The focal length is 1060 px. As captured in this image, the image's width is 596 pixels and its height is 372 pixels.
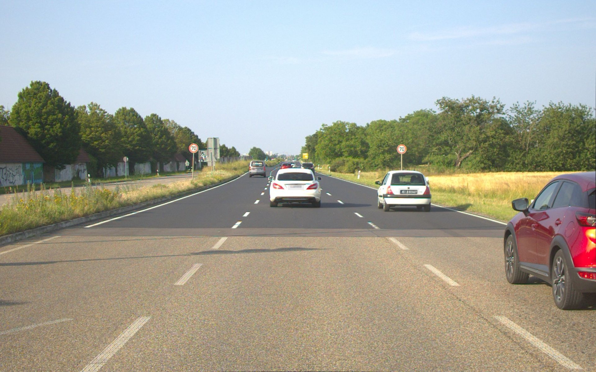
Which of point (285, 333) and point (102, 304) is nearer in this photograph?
point (285, 333)

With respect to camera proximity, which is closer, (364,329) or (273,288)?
(364,329)

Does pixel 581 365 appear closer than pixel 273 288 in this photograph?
Yes

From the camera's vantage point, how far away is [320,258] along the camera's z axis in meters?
18.1

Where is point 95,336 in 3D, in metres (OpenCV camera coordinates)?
(-1.82, 1.39, 9.65)

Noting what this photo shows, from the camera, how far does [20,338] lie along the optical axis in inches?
375

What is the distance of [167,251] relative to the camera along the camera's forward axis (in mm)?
18969

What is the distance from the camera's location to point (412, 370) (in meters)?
8.16

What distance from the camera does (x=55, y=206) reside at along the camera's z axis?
2580 centimetres

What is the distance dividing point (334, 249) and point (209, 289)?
6.71m

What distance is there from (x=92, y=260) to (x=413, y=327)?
8213 millimetres

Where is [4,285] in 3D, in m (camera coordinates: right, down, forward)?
(-3.76, 1.33, 13.71)

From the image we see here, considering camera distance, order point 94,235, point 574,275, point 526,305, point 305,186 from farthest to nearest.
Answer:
point 305,186 → point 94,235 → point 526,305 → point 574,275

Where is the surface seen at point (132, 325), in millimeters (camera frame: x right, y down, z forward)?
(-1589, 1383, 10339)

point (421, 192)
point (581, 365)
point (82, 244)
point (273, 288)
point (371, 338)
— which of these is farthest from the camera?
point (421, 192)

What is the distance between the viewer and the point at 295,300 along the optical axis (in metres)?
12.4

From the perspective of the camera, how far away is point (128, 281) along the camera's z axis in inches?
558

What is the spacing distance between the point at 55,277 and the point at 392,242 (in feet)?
29.3

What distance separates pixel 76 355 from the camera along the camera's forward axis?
8.69m

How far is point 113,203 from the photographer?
33.1 metres

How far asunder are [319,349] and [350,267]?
7599 millimetres

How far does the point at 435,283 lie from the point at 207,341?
215 inches

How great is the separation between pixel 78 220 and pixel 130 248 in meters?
7.64
